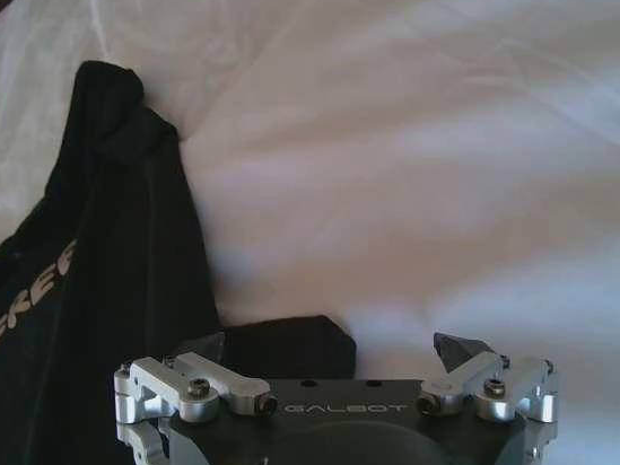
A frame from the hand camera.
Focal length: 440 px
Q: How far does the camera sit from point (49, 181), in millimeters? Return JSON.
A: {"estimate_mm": 533}
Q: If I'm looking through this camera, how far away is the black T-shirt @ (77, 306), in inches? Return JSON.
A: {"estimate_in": 15.6}
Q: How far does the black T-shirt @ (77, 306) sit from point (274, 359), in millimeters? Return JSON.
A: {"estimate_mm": 231}
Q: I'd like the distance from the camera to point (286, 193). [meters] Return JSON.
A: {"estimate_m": 0.323}
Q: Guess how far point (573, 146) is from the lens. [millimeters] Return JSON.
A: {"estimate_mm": 226}
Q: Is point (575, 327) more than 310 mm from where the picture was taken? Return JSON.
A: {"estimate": false}
